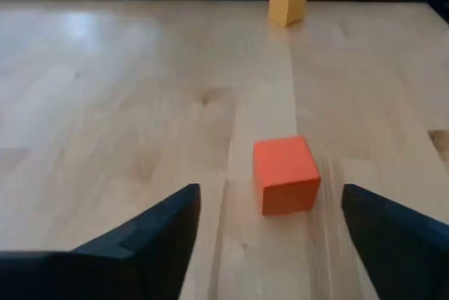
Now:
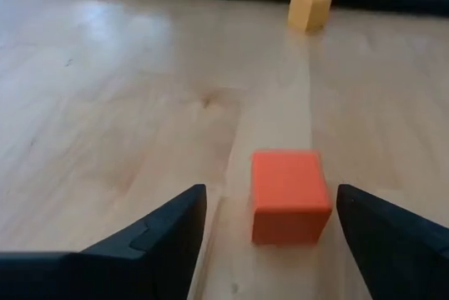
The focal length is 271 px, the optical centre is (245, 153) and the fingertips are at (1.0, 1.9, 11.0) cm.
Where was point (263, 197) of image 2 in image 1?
[264, 177]
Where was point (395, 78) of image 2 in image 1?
[367, 63]
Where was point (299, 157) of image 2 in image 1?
[290, 142]
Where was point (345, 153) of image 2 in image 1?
[326, 132]
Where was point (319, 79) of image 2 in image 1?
[301, 70]
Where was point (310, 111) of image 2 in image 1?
[295, 100]
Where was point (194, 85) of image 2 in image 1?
[191, 87]
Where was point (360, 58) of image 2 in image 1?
[336, 48]
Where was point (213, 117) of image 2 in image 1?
[212, 114]
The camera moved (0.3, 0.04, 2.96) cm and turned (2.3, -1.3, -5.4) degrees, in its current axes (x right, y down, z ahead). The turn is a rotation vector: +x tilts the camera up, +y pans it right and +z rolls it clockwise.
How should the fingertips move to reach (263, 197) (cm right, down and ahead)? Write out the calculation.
In image 1: (264, 177)
Lens distortion: small
Without the rotation = (264, 177) rotated by (-2.3, 1.3, 5.4) degrees = (267, 190)
Shift in y = 190 - 197 = -7 px, too small to triangulate
Estimated depth: about 9.4 cm
Right of the camera = (x - centre x) * depth / focal length = (263 - 245) * 9.4 / 271 = 0.6 cm
Down from the camera = (y - centre y) * depth / focal length = (197 - 153) * 9.4 / 271 = 1.5 cm
Offset = (right, down, depth) - fingertips = (0.6, 1.5, 9.4) - (1.0, 1.9, 11.0) = (-0.4, -0.4, -1.6) cm
Between the fingers? yes
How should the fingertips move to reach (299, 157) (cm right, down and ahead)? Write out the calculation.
In image 1: (290, 142)
Lens distortion: small
Without the rotation = (290, 142) rotated by (-2.3, 1.3, 5.4) degrees = (297, 157)
Shift in x = 297 - 299 = -2 px, too small to triangulate
Estimated depth: about 10.7 cm
Right of the camera = (x - centre x) * depth / focal length = (299 - 245) * 10.7 / 271 = 2.1 cm
Down from the camera = (y - centre y) * depth / focal length = (157 - 153) * 10.7 / 271 = 0.2 cm
Offset = (right, down, depth) - fingertips = (2.1, 0.2, 10.7) - (1.0, 1.9, 11.0) = (1.1, -1.7, -0.3) cm
Between the fingers? maybe
